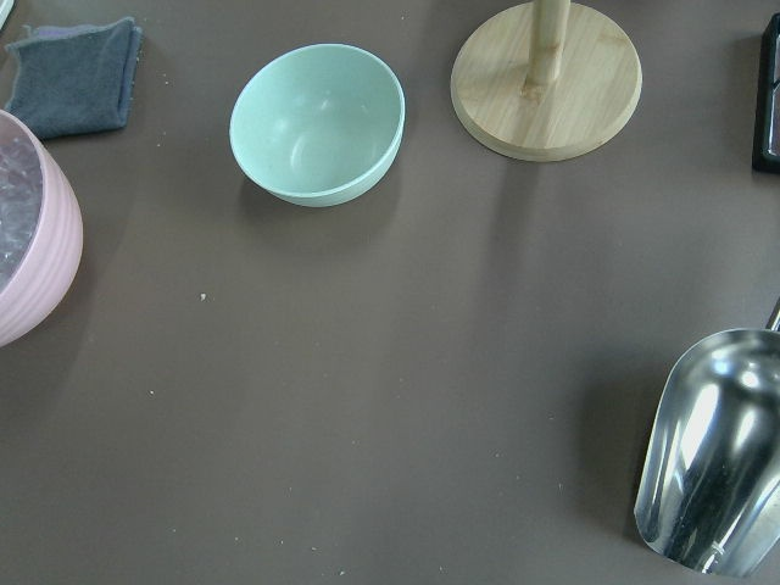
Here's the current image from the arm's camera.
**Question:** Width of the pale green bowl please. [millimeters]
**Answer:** 131 millimetres

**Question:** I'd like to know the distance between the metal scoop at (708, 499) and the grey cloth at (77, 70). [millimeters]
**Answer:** 626 millimetres

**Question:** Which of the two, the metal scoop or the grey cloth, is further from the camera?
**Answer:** the grey cloth

